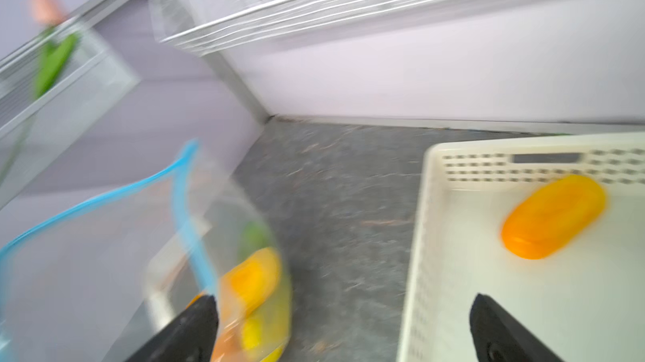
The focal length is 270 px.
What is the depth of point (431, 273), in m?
0.322
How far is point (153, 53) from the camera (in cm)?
58.0
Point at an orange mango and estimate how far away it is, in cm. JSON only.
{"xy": [554, 216], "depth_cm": 27.7}
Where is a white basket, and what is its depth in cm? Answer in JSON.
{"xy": [424, 217], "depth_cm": 31.3}
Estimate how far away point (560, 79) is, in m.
0.346
